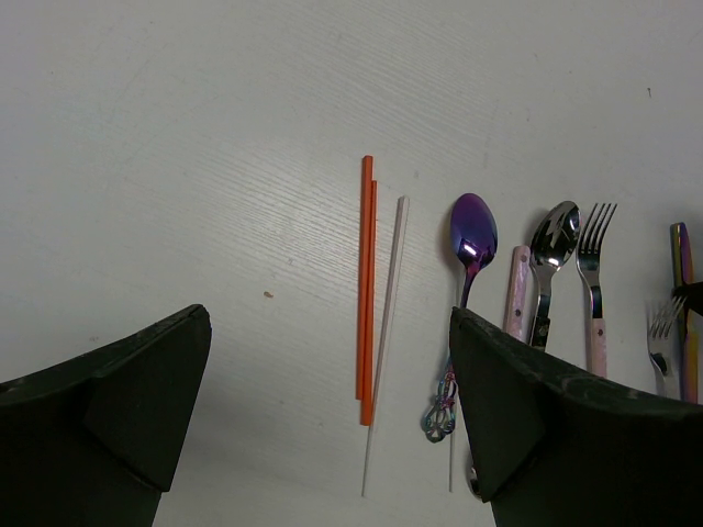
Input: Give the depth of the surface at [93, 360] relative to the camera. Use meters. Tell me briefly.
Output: The surface at [93, 360] sits 0.094 meters from the camera.
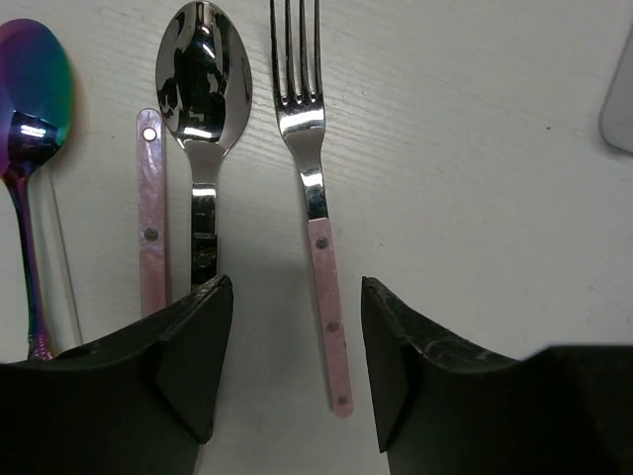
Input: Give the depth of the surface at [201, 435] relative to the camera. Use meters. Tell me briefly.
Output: The surface at [201, 435] sits 0.111 meters from the camera.
